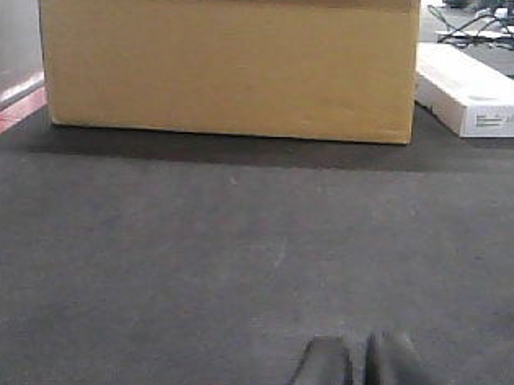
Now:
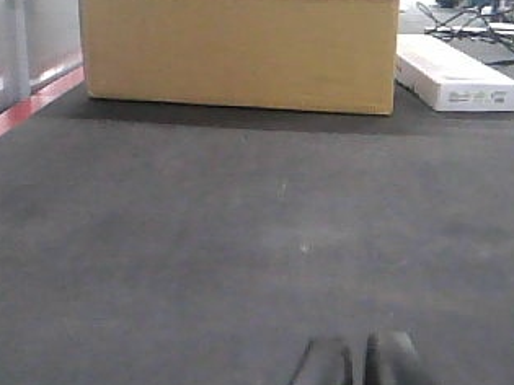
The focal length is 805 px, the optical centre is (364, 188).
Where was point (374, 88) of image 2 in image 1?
[391, 113]
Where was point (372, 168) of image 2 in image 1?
[393, 221]
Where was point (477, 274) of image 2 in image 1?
out of view
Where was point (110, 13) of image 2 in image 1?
[76, 25]
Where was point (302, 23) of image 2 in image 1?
[305, 36]
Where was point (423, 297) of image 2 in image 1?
out of view
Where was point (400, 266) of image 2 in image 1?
out of view
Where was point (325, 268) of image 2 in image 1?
out of view
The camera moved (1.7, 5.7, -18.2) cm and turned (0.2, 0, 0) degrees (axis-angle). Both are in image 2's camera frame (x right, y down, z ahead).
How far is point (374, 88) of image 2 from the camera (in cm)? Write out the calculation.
Same point in image 1: (391, 113)
Lens distortion: small
Without the rotation = (391, 113) rotated by (-0.2, 0, 0) degrees = (391, 116)
Disparity in y = 116 - 88 = 28 px
Pixels from centre = 116 - 188 = -72 px
Depth = (focal length * move down - pixels from centre * move ahead) / disparity = (805 * 5.7 - (-72) * (-18.2)) / 28 = (4588.5 - 1310.4) / 28 = 3278.1 / 28 = 117.1 cm
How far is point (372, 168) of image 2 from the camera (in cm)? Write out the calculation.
Same point in image 1: (393, 221)
Lens distortion: small
Without the rotation = (393, 221) rotated by (-0.2, 0, 0) degrees = (393, 224)
Disparity in y = 224 - 168 = 56 px
Pixels from centre = 224 - 188 = 36 px
Depth = (focal length * move down - pixels from centre * move ahead) / disparity = (805 * 5.7 - 36 * (-18.2)) / 56 = (4588.5 - (-655.2)) / 56 = 5243.7 / 56 = 93.6 cm
